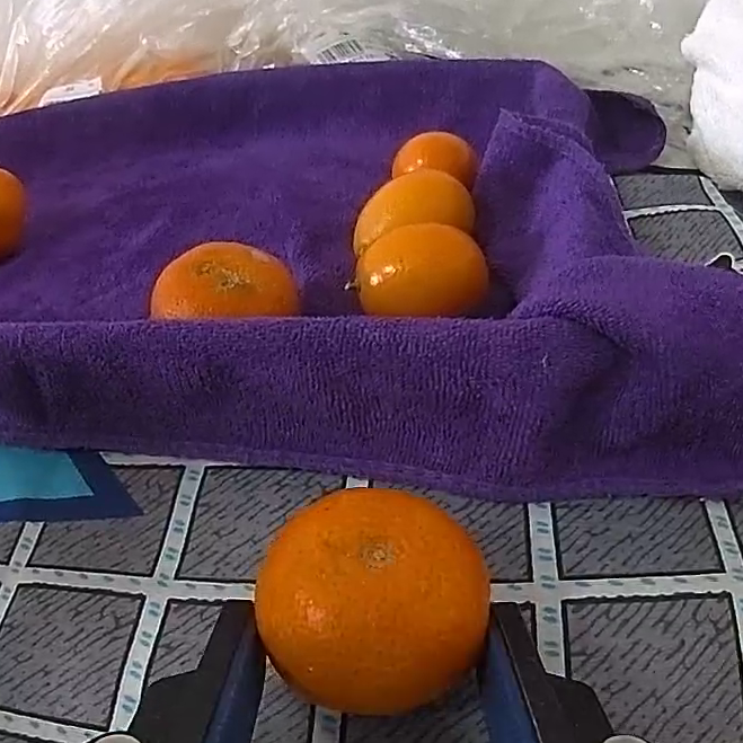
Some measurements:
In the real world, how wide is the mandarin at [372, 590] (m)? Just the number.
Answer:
0.038
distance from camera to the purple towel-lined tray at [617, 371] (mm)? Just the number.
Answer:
140
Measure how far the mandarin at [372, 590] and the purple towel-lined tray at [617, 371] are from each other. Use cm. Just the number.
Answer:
7.3
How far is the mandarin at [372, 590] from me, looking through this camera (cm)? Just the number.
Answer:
10.4
